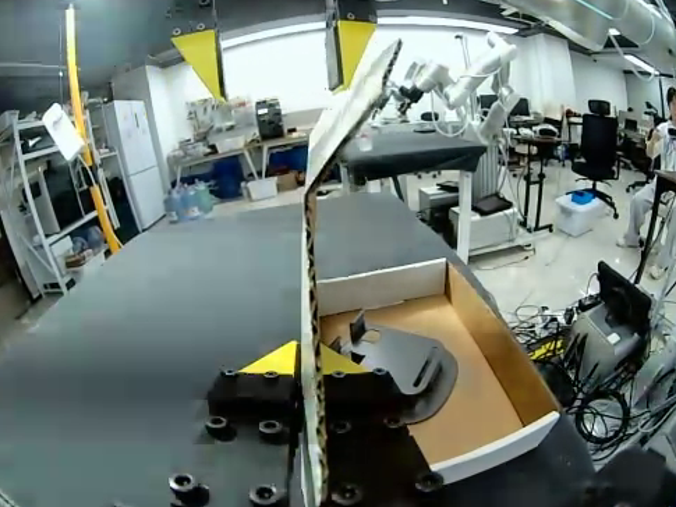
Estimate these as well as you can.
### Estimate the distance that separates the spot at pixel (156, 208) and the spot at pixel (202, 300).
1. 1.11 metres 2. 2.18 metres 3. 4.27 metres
3

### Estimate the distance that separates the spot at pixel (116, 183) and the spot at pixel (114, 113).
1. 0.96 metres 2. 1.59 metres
1

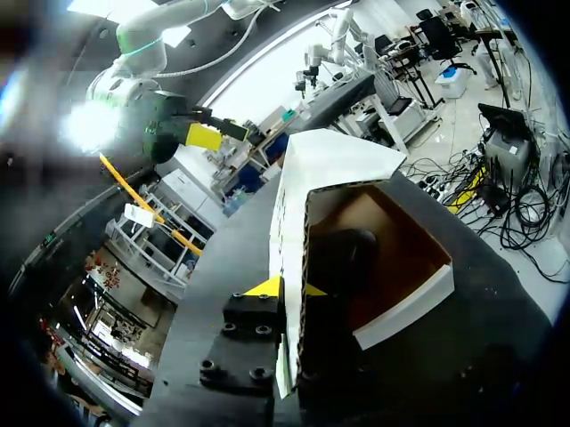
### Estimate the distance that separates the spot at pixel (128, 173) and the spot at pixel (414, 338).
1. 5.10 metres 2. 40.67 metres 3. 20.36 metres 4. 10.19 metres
1

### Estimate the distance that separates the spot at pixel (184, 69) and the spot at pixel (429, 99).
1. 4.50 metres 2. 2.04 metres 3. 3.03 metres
1

